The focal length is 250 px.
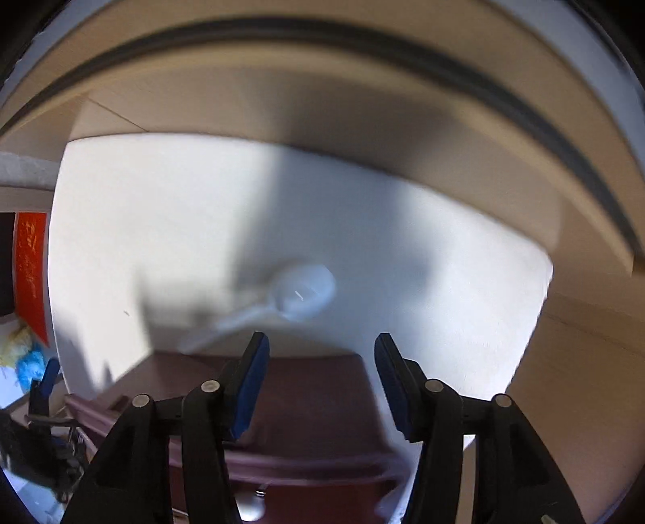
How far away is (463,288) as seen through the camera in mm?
158

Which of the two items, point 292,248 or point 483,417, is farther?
point 292,248

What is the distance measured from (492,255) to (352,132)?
133 mm

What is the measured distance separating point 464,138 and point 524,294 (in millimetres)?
151

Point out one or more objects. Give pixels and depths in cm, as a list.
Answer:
- holder (314,387): 12.6 cm
- white plastic spoon (298,292): 16.2 cm

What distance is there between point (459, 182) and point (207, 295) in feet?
0.60

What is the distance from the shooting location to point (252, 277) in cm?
16.2

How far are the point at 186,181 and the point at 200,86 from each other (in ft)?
0.27

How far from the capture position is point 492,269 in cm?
15.4

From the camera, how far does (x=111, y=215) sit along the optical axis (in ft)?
0.51

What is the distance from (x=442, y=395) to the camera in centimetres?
7.0

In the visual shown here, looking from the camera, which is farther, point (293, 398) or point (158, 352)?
point (158, 352)

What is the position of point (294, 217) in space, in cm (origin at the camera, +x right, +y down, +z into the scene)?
(-1.7, -3.6, 15.6)

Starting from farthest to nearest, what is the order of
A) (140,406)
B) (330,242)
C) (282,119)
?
(330,242) → (282,119) → (140,406)

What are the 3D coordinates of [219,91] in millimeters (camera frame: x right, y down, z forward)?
(-49, -88, 89)

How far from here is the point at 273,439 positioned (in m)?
0.08

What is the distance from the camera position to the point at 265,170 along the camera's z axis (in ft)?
0.50

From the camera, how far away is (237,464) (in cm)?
6.7
